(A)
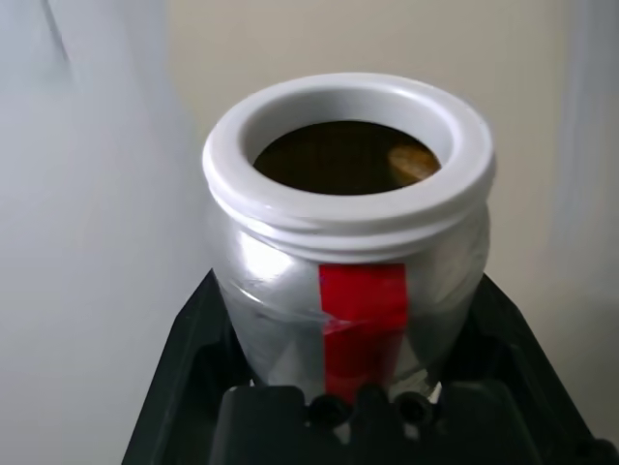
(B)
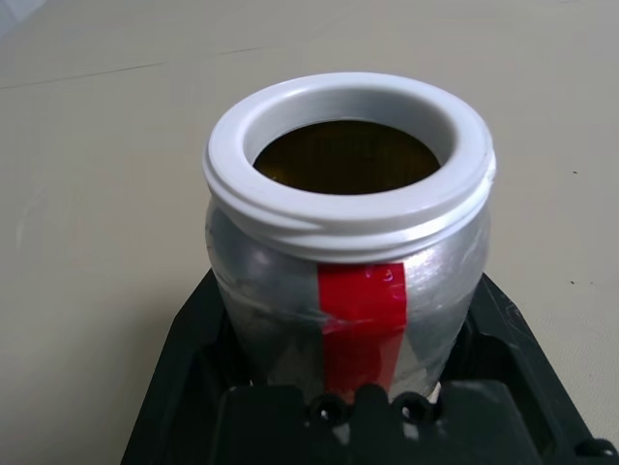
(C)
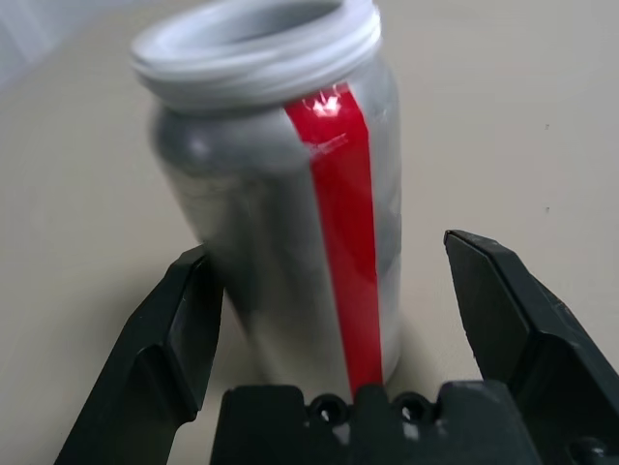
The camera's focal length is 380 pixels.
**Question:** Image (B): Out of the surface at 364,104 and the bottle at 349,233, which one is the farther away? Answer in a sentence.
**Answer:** The surface at 364,104 is more distant.

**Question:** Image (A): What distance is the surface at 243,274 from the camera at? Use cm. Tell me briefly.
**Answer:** 6.8 centimetres or so.

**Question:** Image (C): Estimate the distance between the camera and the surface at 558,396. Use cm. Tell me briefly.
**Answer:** 7.4 centimetres.

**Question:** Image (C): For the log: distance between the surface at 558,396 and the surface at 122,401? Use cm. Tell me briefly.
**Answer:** About 8.2 centimetres.

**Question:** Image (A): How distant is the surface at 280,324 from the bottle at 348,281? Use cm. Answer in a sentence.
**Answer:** My estimate is 1.5 centimetres.

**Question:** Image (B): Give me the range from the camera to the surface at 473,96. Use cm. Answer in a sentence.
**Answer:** The depth is 27.2 centimetres.

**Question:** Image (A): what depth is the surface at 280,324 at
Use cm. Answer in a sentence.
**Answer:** Its depth is about 6.8 centimetres.

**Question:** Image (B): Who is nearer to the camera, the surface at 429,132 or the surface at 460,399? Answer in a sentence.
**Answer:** That's the surface at 460,399.

